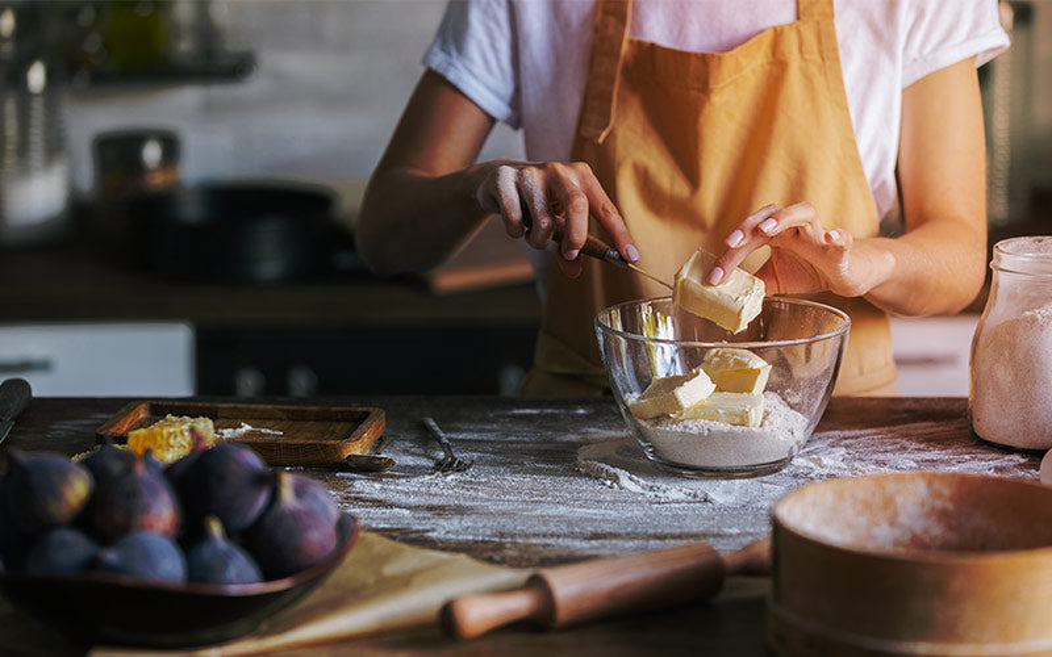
Checking the pat of butter @ x=672, y=394 against the frying pan, the farther from the camera turns out to be the frying pan.
The camera is separated from the glass mixing bowl @ x=685, y=350 by 1.61 metres.
The dark purple fig @ x=291, y=530 is roughly 0.05 metres across.
The longest visible dimension of the glass mixing bowl @ x=685, y=350 is 0.18 metres.
